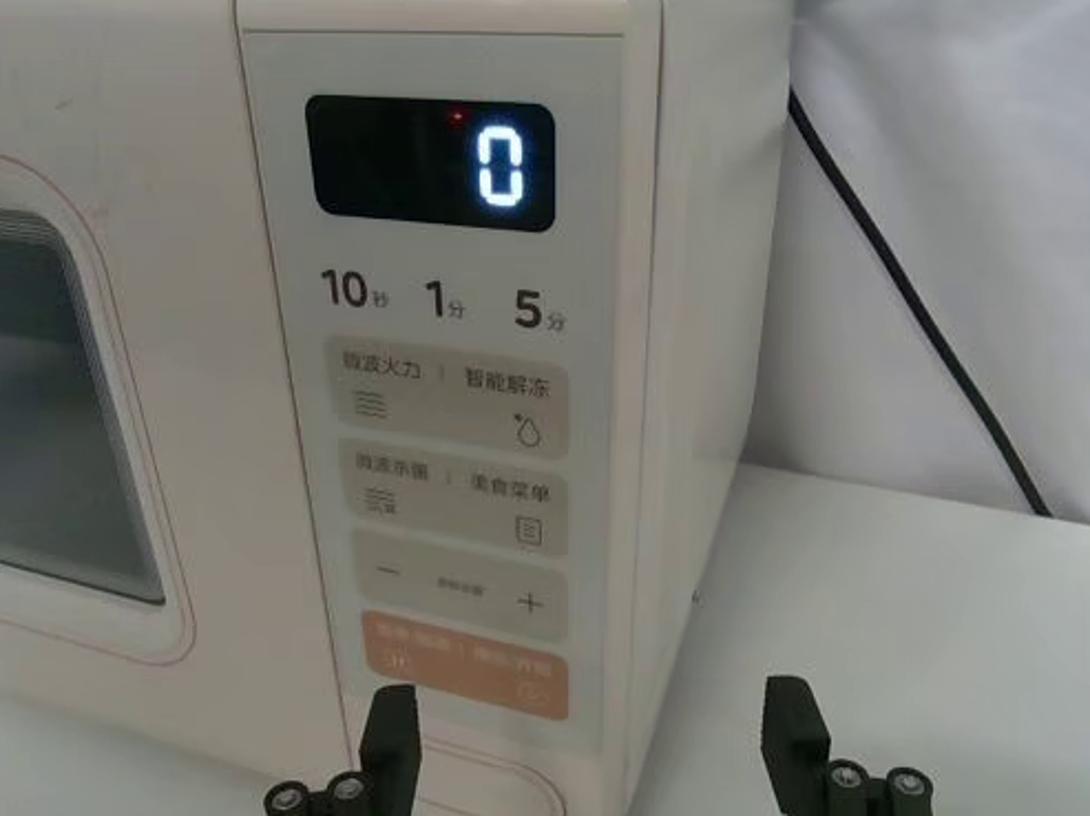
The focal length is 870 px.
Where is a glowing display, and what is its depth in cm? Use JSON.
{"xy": [432, 166], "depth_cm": 17.2}
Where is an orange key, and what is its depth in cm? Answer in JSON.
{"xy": [469, 664], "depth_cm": 23.2}
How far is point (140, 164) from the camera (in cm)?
19.5
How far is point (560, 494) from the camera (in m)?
0.198
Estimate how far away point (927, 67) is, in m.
0.368
